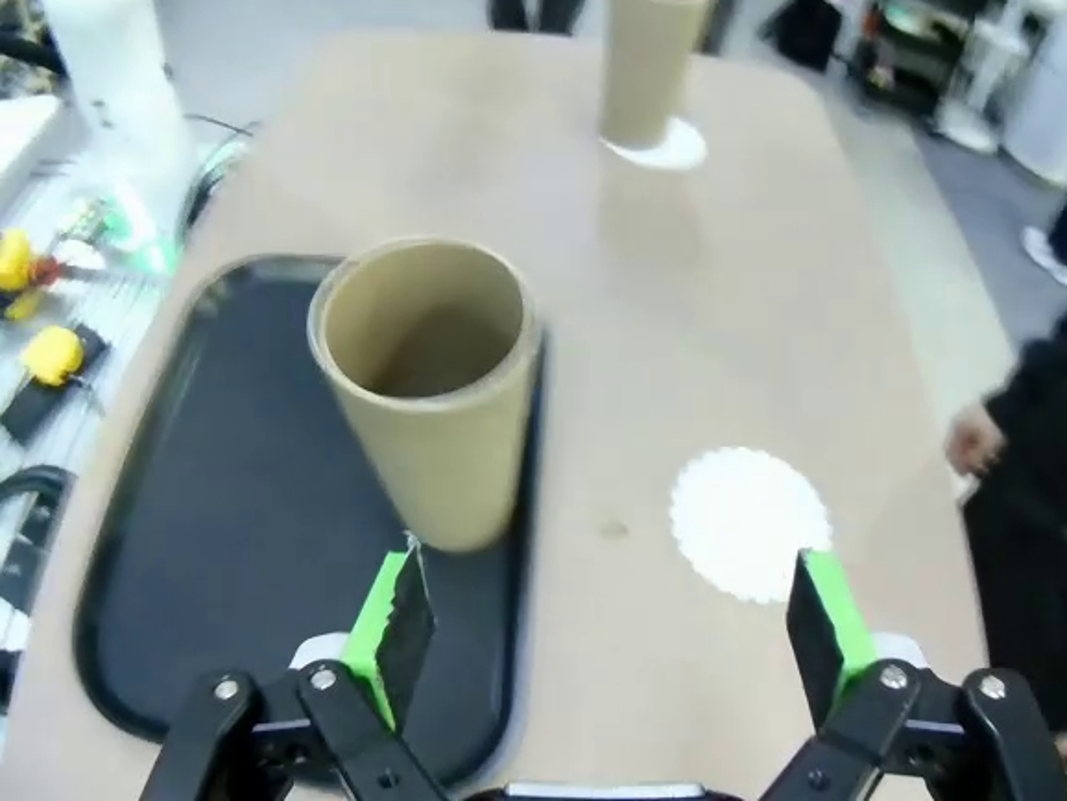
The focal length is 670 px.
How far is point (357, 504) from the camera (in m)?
0.364
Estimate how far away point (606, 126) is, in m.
0.591
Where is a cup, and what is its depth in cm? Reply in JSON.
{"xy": [425, 331], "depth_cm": 30.9}
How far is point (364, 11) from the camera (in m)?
2.528
